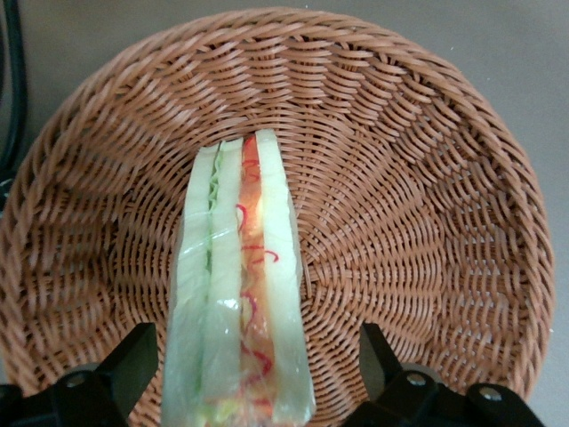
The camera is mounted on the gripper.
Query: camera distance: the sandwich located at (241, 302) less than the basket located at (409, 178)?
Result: yes
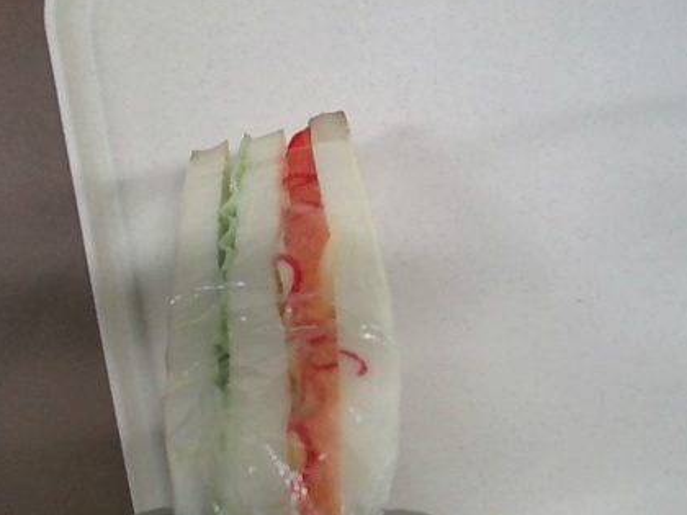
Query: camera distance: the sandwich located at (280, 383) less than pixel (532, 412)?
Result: yes
